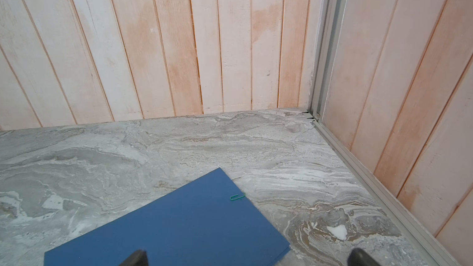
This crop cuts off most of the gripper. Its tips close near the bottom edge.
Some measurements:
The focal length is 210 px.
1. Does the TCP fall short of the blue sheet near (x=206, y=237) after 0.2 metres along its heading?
No.
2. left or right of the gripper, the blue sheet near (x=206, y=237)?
I'd say left.
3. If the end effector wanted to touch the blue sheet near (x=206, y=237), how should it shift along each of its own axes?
It's 0.050 metres left, 0.107 metres down and 0.103 metres forward in the gripper's frame.
